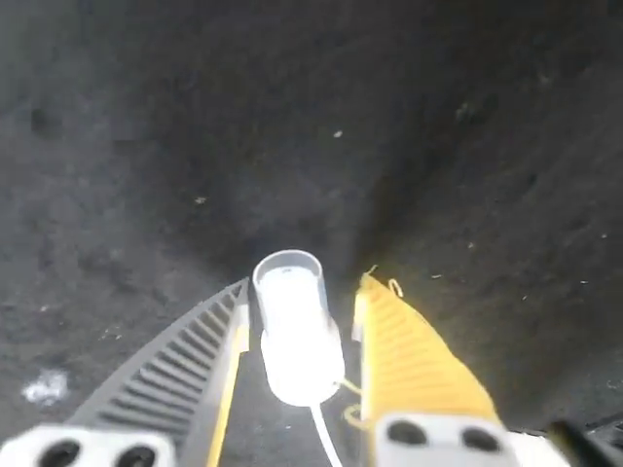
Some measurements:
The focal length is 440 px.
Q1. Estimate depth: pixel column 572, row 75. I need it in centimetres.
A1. 10.1 centimetres

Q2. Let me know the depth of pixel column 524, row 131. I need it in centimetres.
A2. 10.9 centimetres

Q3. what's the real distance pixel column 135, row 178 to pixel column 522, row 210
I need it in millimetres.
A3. 103 millimetres

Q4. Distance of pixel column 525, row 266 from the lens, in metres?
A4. 0.141 metres

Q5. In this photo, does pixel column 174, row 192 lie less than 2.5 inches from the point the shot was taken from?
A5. no

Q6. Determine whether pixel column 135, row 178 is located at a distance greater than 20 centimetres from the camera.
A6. no

